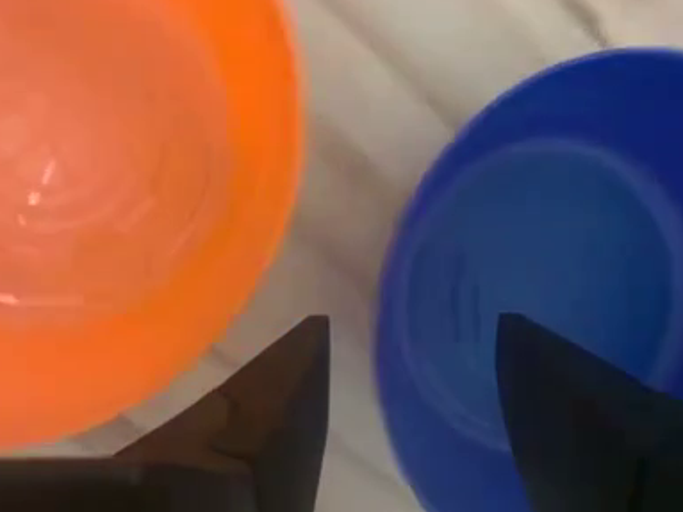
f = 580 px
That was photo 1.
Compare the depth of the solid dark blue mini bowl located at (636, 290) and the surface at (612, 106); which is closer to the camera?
the surface at (612, 106)
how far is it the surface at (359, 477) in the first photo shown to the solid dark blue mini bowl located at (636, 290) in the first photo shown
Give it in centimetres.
approx. 9.7 cm
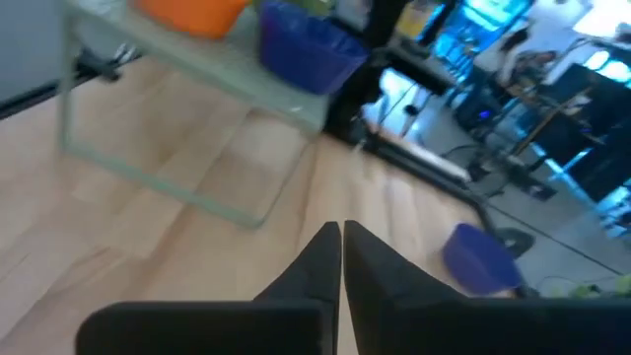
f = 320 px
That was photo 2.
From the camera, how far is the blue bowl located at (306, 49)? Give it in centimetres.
approx. 29.9 cm
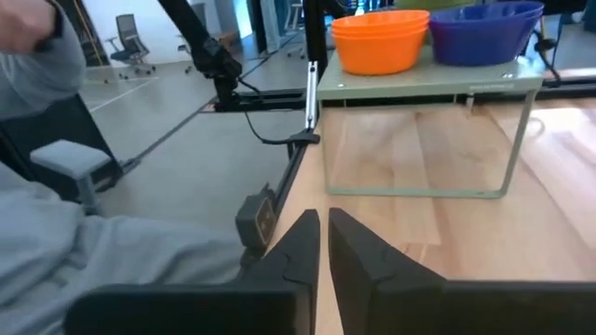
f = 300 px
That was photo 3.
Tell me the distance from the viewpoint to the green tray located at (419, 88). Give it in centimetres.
approx. 33.2 cm
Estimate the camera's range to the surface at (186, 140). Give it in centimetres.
approx. 283.7 cm
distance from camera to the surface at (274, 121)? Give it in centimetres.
approx. 279.3 cm
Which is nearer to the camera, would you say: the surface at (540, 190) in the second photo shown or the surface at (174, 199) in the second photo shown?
the surface at (174, 199) in the second photo shown
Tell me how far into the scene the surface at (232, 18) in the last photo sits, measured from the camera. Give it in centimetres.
approx. 531.7 cm
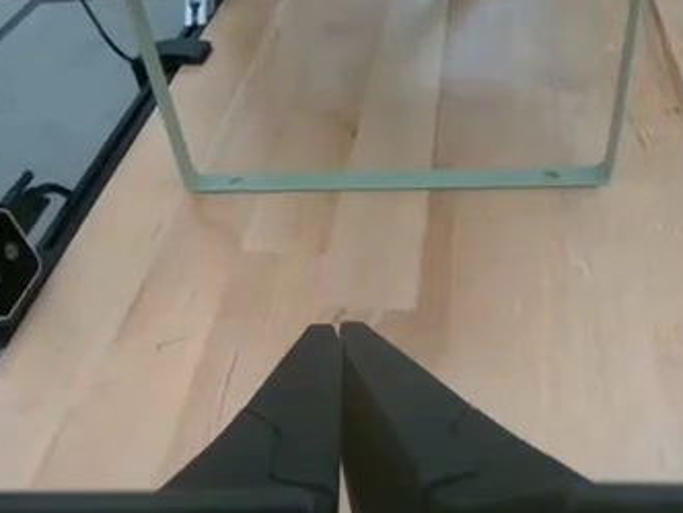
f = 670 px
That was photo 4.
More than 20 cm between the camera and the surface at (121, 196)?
yes
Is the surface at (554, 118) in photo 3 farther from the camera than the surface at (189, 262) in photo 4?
yes
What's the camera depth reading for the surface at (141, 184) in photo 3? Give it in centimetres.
approx. 225.0 cm
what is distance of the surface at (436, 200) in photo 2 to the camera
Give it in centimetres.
approx. 66.1 cm
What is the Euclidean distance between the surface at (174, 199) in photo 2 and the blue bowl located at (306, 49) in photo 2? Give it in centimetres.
approx. 21.2 cm
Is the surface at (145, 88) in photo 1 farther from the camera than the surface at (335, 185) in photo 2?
no
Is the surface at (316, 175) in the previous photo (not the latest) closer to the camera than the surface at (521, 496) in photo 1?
no
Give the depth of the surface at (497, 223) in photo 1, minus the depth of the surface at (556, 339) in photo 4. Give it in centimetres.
-13.1 cm
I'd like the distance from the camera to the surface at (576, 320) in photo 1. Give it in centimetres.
approx. 16.7 cm
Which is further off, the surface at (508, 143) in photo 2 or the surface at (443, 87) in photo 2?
the surface at (508, 143) in photo 2
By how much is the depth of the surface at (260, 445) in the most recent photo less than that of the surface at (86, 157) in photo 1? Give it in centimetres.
8.3 cm
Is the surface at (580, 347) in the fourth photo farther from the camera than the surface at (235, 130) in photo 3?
no
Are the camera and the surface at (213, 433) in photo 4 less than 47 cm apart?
yes
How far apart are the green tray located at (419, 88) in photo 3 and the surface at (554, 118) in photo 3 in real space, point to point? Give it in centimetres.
approx. 38.4 cm
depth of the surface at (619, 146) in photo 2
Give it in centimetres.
approx. 371.9 cm
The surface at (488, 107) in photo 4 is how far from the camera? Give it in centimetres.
approx. 41.5 cm
